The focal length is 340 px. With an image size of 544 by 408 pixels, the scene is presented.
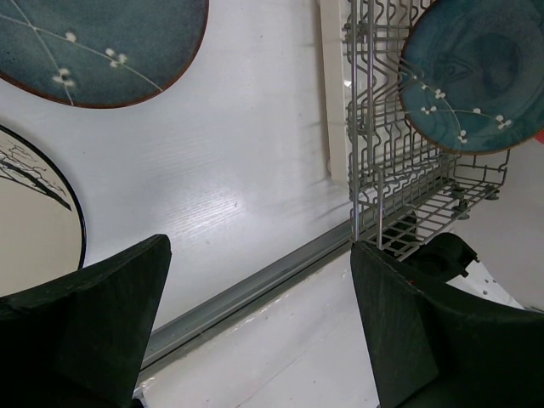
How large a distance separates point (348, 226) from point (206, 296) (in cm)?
28.3

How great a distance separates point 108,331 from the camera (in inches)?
3.77

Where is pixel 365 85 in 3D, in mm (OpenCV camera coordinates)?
(128, -167, 456)

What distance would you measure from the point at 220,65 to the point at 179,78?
52 mm

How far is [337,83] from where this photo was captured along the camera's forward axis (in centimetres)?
43.1

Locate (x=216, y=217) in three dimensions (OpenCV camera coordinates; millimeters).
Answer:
(-68, 12, 405)

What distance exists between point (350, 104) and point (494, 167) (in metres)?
0.40

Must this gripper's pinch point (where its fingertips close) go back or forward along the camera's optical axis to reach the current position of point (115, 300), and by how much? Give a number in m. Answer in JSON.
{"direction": "back", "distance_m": 0.050}

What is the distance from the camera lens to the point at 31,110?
10.47 inches

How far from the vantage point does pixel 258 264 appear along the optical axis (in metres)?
0.47

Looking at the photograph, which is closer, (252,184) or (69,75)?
(69,75)

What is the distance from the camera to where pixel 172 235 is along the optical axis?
1.223 feet

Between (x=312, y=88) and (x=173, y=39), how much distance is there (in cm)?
21.0

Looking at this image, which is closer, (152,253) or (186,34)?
(152,253)

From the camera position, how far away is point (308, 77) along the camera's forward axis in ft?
1.47

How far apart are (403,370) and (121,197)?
30.6cm

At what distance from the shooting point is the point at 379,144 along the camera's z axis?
0.49 m

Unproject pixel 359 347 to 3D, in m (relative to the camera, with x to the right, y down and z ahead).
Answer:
(0.187, 0.301, 0.713)

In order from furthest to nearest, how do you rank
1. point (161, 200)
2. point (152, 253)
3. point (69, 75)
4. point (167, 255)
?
point (161, 200) > point (69, 75) > point (167, 255) > point (152, 253)

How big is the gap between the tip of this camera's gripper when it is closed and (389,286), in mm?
65

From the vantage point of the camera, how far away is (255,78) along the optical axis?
15.57 inches

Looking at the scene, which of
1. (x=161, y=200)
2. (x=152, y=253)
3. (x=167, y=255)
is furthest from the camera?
(x=161, y=200)

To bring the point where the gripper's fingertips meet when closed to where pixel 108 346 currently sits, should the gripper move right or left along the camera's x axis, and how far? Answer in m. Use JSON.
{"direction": "left", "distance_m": 0.041}

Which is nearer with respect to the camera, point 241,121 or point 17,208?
point 17,208

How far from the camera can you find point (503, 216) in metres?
0.77

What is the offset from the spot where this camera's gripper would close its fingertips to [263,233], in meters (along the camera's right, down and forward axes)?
(-0.006, 0.019, 0.311)
